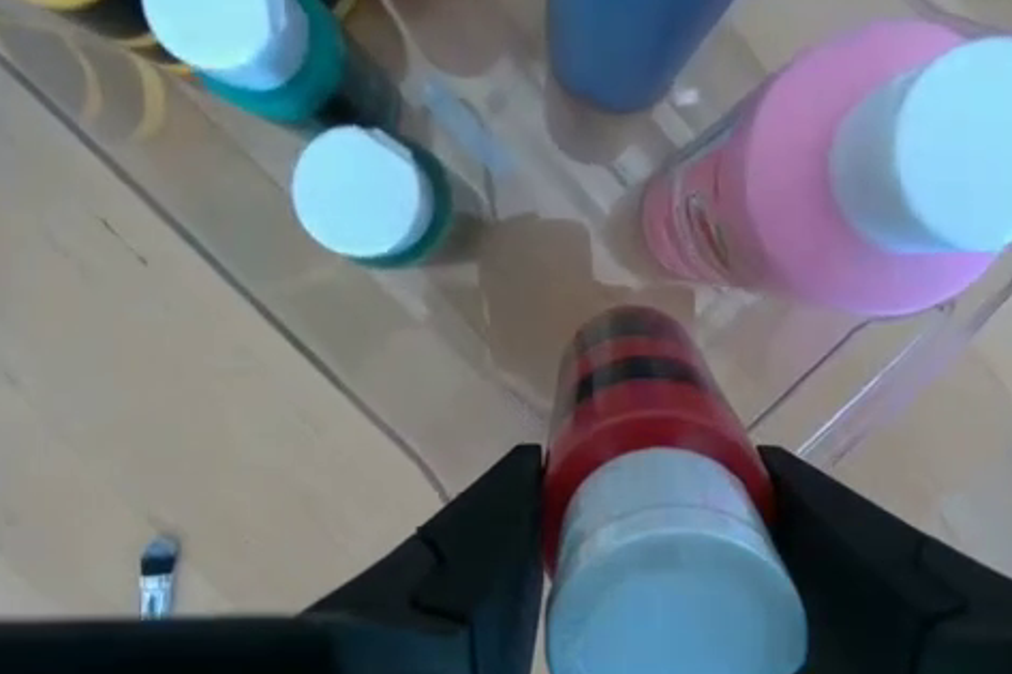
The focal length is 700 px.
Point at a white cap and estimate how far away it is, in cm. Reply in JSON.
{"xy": [966, 142], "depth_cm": 8.9}
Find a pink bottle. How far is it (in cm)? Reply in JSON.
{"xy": [903, 152], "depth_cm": 9.1}
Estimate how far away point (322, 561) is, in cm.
26.4
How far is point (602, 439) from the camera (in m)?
0.090
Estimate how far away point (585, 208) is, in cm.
25.1
